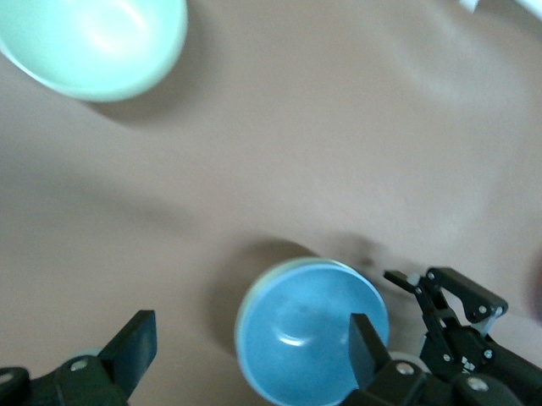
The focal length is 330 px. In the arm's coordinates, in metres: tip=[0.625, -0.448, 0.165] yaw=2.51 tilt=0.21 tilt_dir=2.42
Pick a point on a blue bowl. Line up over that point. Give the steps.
Blue bowl: at (292, 325)
Where the gripper would land: (229, 252)
Error right in the picture ≈ 0.056 m
Error up in the picture ≈ -0.069 m
Picture right, in the arm's axes = (cos(yaw), sin(yaw)) = (cos(2.51), sin(2.51)) = (-0.807, 0.590)
Picture up, in the arm's axes = (-sin(yaw), cos(yaw)) = (-0.590, -0.807)
Move = error right · picture right + error up · picture up = 0.056 · (-0.807, 0.590) + (-0.069) · (-0.590, -0.807) = (-0.004, 0.089) m
Goal = tip + move = (0.625, -0.448) + (-0.004, 0.089) = (0.621, -0.359) m
Distance to move = √((-0.004)² + 0.089²) = 0.089 m
Lined up before moving (within 0.02 m)? 0.089 ≥ 0.02, so no
